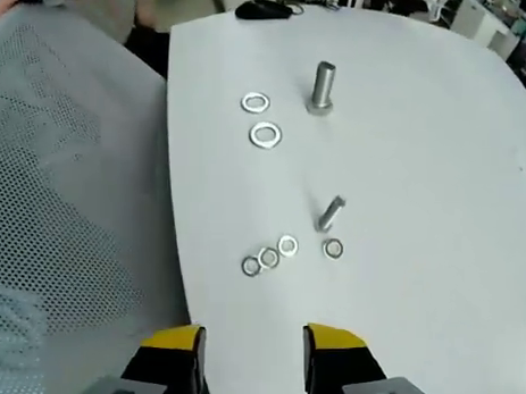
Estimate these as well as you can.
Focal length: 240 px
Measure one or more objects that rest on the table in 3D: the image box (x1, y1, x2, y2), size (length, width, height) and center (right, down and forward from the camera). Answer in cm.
- silver metal bolt: [317, 195, 347, 232]; [1.0, 0.9, 6.2]; [5.4, 1.6, 19.4] cm

